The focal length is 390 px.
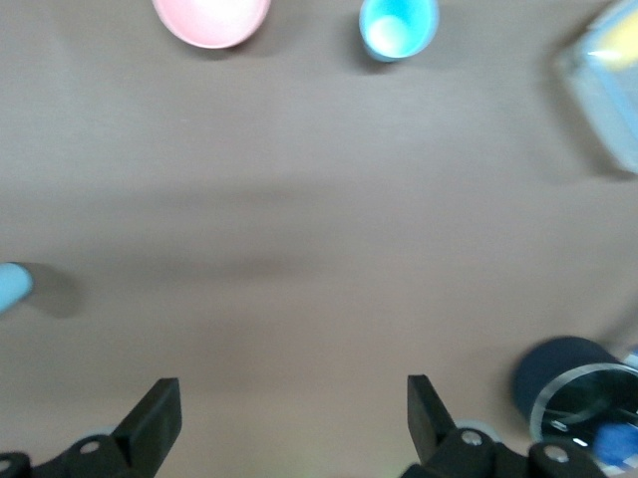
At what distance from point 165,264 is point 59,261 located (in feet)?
0.54

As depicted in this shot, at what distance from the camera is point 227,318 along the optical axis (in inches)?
23.28

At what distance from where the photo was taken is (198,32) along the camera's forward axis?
1.538ft

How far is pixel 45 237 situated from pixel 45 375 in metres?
0.24

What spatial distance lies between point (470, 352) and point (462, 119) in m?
0.34

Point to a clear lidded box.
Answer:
(607,89)

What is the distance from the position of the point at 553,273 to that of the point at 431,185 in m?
0.22

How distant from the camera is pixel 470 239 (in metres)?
0.55

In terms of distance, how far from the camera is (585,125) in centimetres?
50.0

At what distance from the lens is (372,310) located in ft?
1.90

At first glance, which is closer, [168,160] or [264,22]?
[264,22]

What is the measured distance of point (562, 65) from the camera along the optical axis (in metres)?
0.48

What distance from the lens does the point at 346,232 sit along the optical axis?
1.804 ft

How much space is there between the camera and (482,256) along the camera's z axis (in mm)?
550

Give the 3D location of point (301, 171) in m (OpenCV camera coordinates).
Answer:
(-0.027, -0.095, 0.531)

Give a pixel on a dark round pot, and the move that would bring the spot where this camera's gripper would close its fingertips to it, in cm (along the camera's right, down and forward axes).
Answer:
[567,388], offset (36.6, 15.5, 38.8)

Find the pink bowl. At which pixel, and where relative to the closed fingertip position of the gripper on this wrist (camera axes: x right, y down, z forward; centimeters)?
(210, 17), offset (-12.6, -33.7, 31.0)

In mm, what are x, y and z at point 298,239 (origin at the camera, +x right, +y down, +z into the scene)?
(-33, -2, 555)

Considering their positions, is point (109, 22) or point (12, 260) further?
point (12, 260)

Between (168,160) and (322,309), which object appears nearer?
(168,160)
